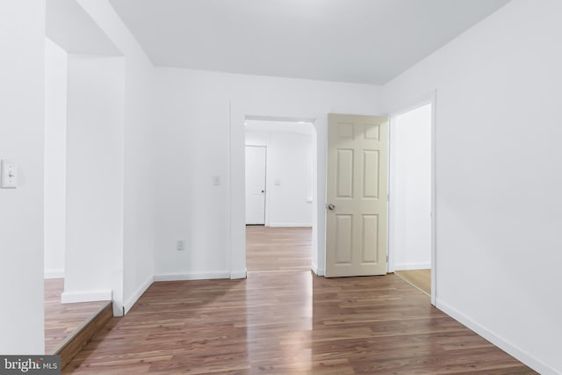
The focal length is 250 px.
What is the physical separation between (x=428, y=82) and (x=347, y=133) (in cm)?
104

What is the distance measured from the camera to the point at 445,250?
250 cm

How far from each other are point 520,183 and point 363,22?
1776mm

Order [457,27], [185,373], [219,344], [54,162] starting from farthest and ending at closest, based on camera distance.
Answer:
[54,162]
[457,27]
[219,344]
[185,373]

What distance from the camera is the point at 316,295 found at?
2.78 metres

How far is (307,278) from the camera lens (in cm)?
328

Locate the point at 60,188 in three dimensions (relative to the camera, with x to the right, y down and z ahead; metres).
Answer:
(-2.39, 0.01, 2.74)

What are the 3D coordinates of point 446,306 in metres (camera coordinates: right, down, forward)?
(1.60, 1.14, 2.44)

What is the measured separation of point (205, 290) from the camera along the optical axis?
2.87 m

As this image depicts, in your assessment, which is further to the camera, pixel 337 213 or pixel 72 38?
pixel 337 213

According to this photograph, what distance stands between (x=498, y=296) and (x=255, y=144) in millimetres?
6021

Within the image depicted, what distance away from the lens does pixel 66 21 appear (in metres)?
1.74

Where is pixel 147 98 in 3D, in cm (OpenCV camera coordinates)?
(-152, -101, 289)

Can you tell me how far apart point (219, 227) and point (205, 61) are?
6.54 ft

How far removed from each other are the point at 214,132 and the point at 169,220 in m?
1.24

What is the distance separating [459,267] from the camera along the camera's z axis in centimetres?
234

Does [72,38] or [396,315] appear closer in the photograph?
[72,38]

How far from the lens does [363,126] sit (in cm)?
337

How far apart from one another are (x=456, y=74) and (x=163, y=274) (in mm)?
3823

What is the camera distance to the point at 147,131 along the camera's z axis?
2.87 m

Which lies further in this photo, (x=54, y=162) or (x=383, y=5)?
(x=54, y=162)

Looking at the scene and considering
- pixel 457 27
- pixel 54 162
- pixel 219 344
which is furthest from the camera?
pixel 54 162

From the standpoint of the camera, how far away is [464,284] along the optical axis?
228 centimetres
